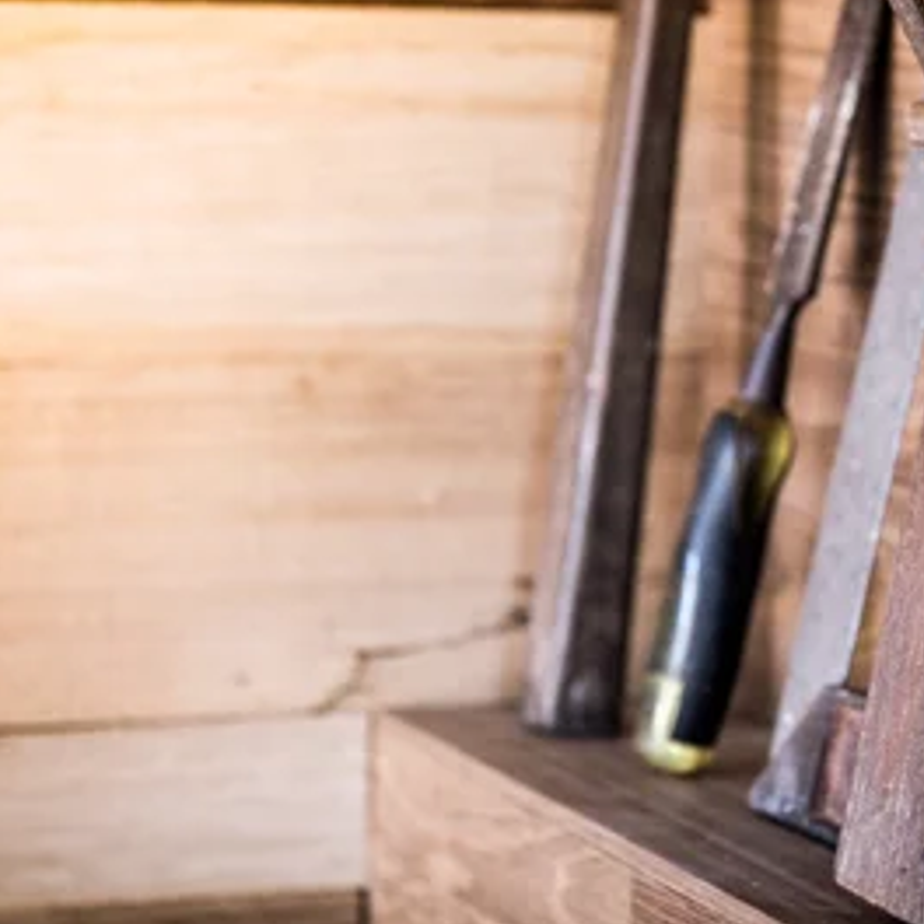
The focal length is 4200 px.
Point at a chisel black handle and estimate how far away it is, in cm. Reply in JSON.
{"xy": [715, 586], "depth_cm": 133.5}
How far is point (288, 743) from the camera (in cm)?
144.4
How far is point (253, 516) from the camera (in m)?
1.43
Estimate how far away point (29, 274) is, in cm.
139.9
